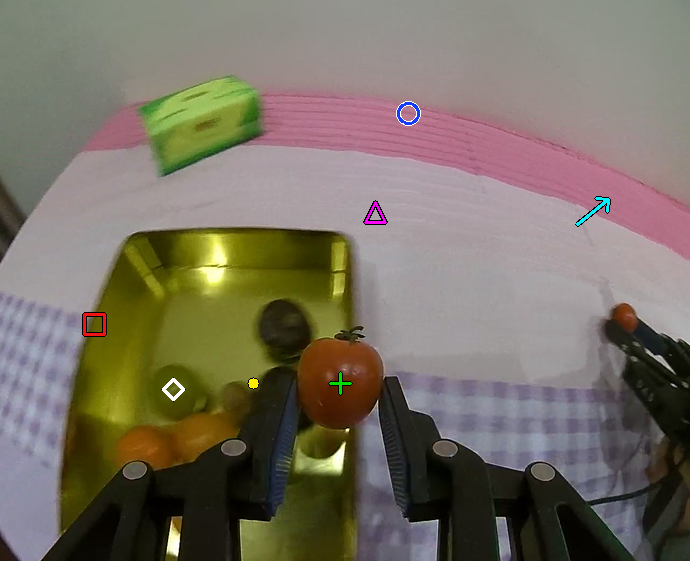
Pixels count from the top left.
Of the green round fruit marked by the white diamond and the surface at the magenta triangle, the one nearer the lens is the green round fruit marked by the white diamond.
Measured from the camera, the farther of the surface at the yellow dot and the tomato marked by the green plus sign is the surface at the yellow dot.
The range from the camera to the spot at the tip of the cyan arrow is 38 centimetres.
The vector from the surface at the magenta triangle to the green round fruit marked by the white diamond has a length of 23 centimetres.
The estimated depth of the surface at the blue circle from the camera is 42 centimetres.
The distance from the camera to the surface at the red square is 17 centimetres.
